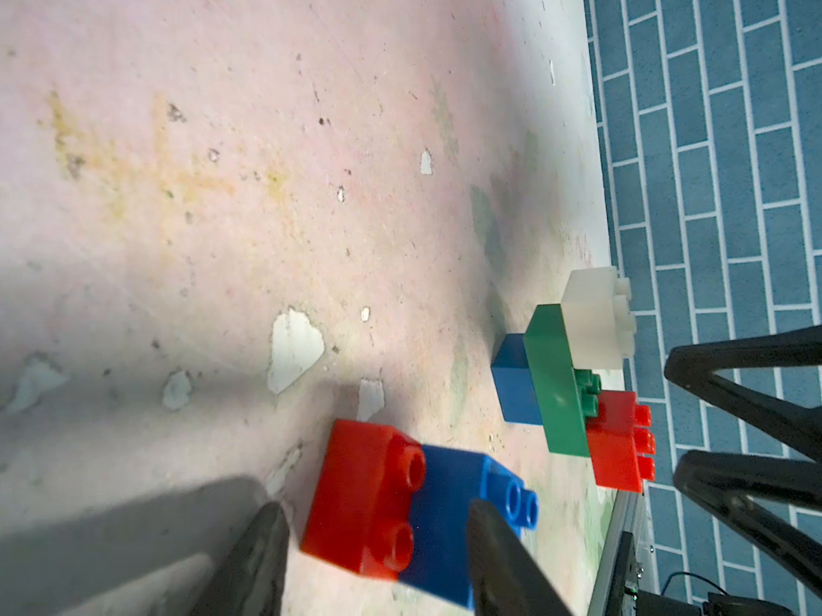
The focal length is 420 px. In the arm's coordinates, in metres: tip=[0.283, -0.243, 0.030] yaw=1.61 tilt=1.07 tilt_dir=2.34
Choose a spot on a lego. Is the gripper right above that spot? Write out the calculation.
Lego: pixel (373, 466)
Going straight down, the gripper lands at: (375, 506)
Offset right in the picture ≈ 0.001 m
Offset up in the picture ≈ 0.007 m
Picture right, in the arm's axes = (cos(yaw), sin(yaw)) = (cos(1.61), sin(1.61)) = (-0.039, 0.999)
Picture up, in the arm's axes = (-sin(yaw), cos(yaw)) = (-0.999, -0.039)
Move = offset right * picture right + offset up * picture up = 0.001 * (-0.039, 0.999) + 0.007 * (-0.999, -0.039) = (-0.007, 0.001) m
Goal = tip + move = (0.283, -0.243) + (-0.007, 0.001) = (0.276, -0.242) m
Distance to move = sqrt((-0.007)^2 + 0.001^2) = 0.007 m
Lined up (within 0.02 m)? 0.007 < 0.02, so yes
